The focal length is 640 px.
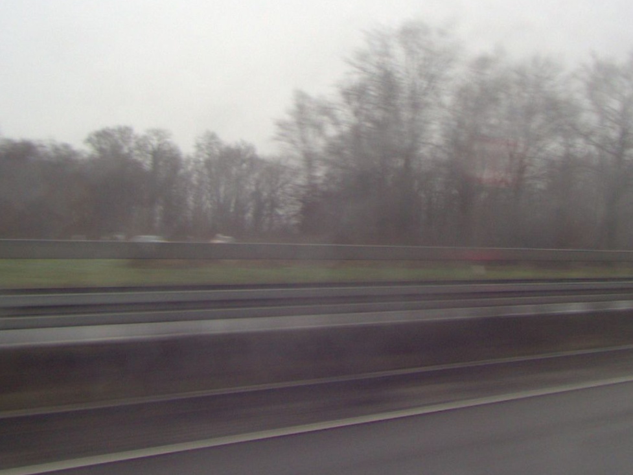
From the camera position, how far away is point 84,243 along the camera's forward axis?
6.37m

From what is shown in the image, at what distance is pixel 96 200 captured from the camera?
6.48m

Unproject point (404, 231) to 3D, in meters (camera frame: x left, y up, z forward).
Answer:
(-1.38, 0.09, 10.12)

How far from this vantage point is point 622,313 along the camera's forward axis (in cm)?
1191

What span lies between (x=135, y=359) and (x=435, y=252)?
4389mm

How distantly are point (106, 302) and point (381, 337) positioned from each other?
10.7ft

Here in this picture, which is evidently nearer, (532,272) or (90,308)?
(90,308)

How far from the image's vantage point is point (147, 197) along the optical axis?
6817 mm

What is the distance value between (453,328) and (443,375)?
86.0 inches

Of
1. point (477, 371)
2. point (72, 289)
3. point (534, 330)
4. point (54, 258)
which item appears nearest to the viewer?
point (54, 258)

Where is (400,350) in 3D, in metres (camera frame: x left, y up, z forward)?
(-1.02, -1.32, 7.83)

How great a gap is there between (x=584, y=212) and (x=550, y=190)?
0.55m

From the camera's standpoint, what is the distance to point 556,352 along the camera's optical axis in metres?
8.69

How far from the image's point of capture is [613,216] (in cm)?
5386

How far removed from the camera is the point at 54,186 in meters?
6.16

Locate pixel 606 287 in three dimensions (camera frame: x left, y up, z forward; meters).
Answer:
(-4.94, -0.82, 11.04)

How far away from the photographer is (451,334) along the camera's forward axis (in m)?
8.94

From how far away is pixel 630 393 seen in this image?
21.8 feet

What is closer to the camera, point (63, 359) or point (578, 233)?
point (63, 359)

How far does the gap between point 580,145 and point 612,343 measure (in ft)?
9.19

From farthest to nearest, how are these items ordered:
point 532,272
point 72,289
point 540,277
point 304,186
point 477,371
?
point 304,186, point 540,277, point 532,272, point 477,371, point 72,289

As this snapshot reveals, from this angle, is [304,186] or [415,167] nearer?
[415,167]

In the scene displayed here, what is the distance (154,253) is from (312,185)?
50350mm
